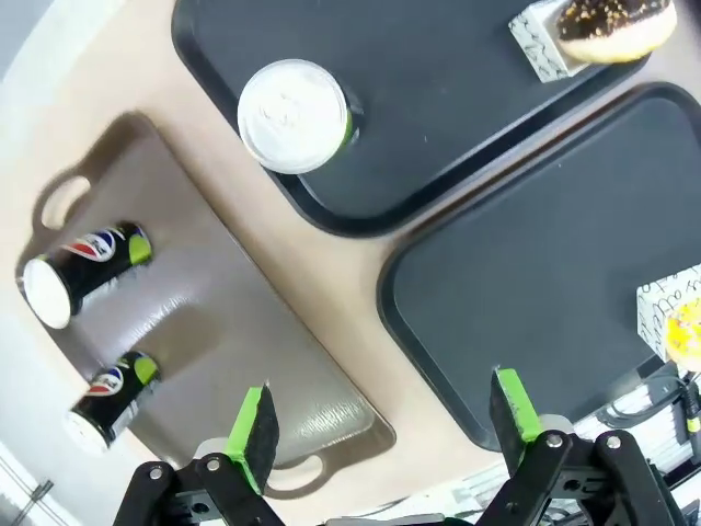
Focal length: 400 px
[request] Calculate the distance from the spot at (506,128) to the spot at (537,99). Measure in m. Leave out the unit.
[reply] 0.034
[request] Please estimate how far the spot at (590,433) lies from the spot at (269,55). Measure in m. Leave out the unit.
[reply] 0.693
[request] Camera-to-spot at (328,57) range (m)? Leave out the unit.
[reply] 0.262
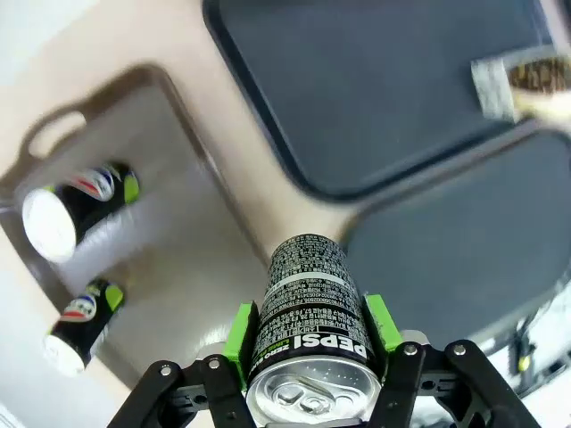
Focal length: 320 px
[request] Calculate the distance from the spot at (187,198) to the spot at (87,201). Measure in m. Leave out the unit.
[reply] 0.109
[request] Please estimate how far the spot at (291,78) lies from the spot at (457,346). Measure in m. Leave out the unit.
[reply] 0.242
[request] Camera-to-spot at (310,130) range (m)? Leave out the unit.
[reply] 0.281
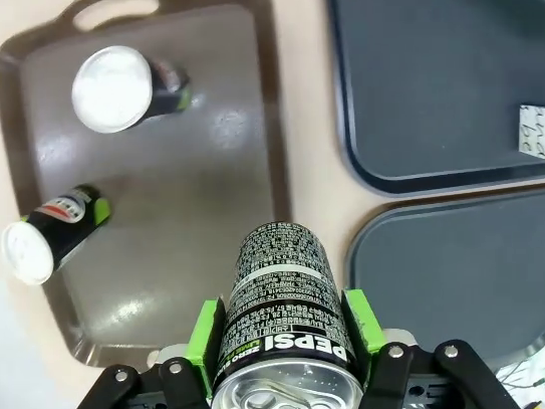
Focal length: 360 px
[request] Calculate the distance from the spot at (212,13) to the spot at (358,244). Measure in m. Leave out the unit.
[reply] 0.263
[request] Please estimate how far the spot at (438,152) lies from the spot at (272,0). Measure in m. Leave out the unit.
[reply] 0.212
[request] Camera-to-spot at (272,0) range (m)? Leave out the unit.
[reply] 0.285
